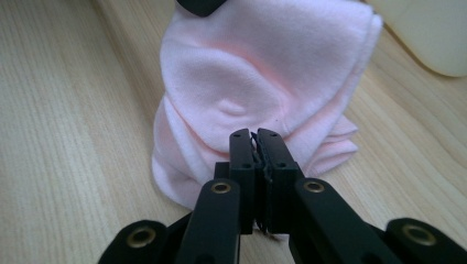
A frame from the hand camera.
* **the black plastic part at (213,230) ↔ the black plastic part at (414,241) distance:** 4.6 cm
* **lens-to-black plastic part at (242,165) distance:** 7.9 cm
